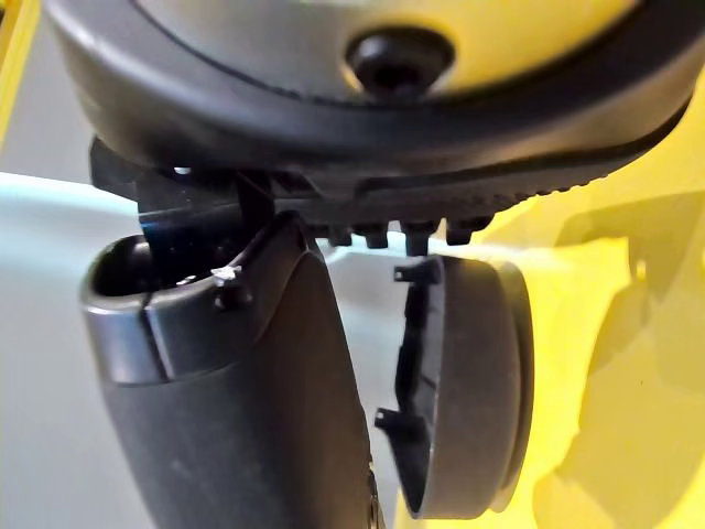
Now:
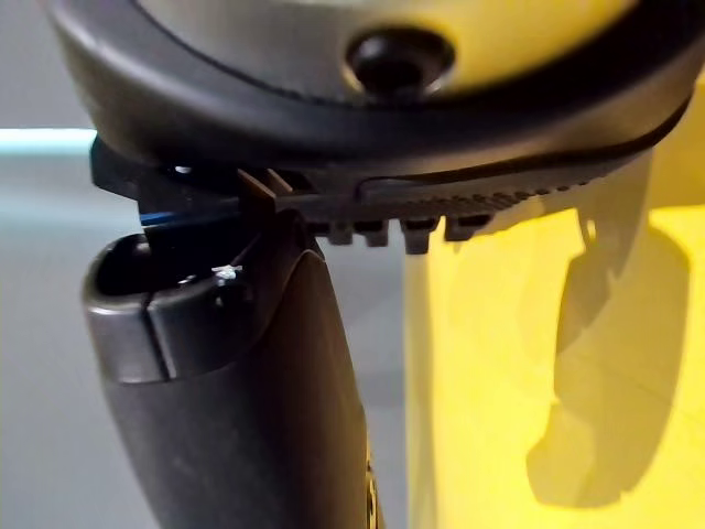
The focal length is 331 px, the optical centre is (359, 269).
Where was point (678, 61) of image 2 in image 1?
on the gripper
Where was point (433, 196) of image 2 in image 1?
on the gripper
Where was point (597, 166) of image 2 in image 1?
on the gripper
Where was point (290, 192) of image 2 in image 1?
on the gripper
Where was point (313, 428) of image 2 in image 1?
on the gripper
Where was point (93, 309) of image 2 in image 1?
on the gripper
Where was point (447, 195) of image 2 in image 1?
on the gripper
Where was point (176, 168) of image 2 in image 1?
on the gripper
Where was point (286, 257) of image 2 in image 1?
on the gripper
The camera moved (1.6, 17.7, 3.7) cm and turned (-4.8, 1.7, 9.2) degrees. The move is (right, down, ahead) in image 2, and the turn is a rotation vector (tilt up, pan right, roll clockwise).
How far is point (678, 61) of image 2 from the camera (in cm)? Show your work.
Match in image 1: it moves with the camera, so can't triangulate
Depth ~ 4.8 cm
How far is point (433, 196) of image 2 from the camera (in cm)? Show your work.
Match in image 1: it moves with the camera, so can't triangulate
Depth ~ 7.4 cm
